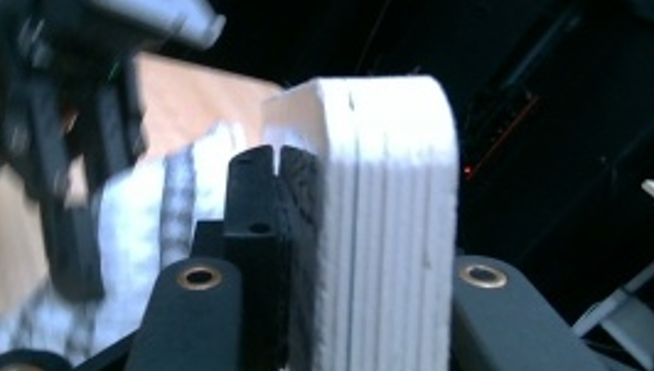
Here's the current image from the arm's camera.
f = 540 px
distance from camera to the layered ply-like slab at x=382, y=251 ... 0.059 m
closer one (the spot at pixel x=510, y=328, the spot at pixel x=20, y=8) ... The spot at pixel x=510, y=328
closer to viewer the spot at pixel x=652, y=165 vs the spot at pixel x=6, y=291 ... The spot at pixel x=6, y=291
the spot at pixel x=547, y=156 depth ... 1.835 m
nearer the camera, the spot at pixel x=8, y=195 or the spot at pixel x=237, y=87 ... The spot at pixel x=8, y=195
Distance (the spot at pixel x=510, y=328, the layered ply-like slab at x=382, y=251) ... 0.019 m
